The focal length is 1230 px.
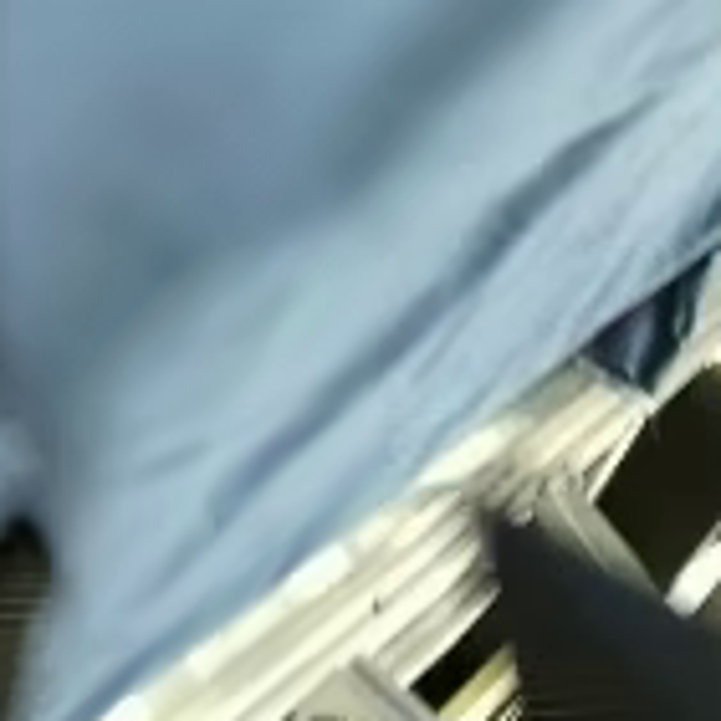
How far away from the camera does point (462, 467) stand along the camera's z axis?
593mm

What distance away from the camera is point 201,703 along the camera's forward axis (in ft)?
1.585

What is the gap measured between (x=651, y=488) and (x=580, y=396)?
132 millimetres

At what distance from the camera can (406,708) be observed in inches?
20.73

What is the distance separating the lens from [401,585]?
0.589 meters

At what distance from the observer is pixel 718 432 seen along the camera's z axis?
763mm

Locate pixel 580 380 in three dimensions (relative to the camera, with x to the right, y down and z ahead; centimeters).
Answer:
(11.6, 1.1, 66.4)

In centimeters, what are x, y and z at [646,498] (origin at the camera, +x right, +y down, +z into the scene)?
(17.7, 8.6, 78.3)

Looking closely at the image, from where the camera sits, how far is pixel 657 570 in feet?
2.592

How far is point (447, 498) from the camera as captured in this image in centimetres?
60.6

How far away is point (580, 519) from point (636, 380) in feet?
0.328

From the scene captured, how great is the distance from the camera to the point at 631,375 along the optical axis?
57.8 centimetres

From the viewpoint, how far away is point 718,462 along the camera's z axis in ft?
2.482

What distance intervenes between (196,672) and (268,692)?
41mm

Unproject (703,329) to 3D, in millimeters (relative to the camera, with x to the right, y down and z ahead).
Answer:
(222, -20, 821)
